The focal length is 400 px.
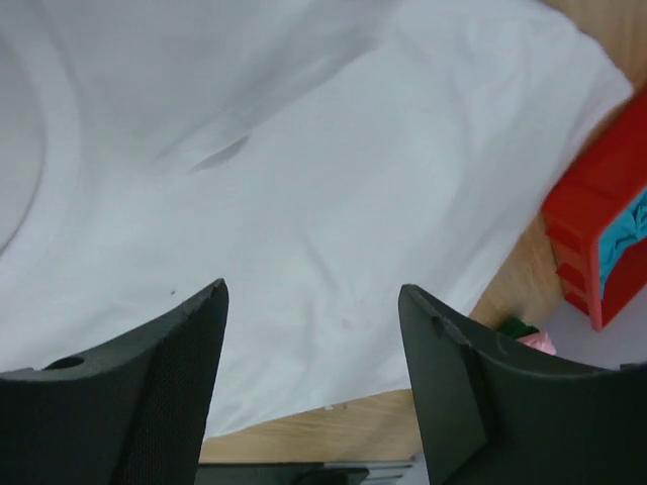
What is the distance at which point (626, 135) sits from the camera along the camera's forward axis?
0.453 metres

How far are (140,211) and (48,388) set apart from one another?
18.1 cm

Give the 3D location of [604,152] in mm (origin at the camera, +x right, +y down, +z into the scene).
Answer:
(327, -109, 459)

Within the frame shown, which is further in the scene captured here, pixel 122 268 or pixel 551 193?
pixel 551 193

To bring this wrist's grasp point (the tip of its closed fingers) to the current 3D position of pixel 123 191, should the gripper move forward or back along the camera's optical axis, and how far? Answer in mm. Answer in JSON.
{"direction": "forward", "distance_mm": 56}

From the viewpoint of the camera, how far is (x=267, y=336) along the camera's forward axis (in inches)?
13.10

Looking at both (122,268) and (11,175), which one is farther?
(122,268)

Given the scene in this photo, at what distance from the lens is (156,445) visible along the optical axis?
8.4 centimetres

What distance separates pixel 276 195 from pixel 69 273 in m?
0.126

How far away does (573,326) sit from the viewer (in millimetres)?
771

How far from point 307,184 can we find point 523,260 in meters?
0.402

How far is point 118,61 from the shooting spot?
0.173m

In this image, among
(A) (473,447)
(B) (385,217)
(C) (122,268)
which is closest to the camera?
(A) (473,447)

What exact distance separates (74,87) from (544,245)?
1.891 ft

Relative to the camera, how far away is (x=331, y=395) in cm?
45.1

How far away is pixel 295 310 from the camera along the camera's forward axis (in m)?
0.335

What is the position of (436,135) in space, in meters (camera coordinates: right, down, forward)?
(0.088, -0.086, 0.312)

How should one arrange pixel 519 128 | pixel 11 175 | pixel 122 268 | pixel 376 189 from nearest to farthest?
pixel 11 175 → pixel 122 268 → pixel 376 189 → pixel 519 128

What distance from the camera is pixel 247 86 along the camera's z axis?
210 mm

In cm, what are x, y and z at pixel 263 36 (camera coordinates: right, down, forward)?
(-3.1, -10.6, 20.1)

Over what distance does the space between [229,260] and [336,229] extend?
8.6 centimetres

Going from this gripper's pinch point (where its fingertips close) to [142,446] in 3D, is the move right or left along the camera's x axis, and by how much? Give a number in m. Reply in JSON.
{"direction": "left", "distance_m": 0.033}

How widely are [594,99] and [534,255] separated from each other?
219mm

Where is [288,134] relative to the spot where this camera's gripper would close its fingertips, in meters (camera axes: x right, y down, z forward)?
(-0.018, -0.085, 0.091)

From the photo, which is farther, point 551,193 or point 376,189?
point 551,193

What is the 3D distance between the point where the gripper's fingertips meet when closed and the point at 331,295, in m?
0.202

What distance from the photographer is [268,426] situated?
41.4cm
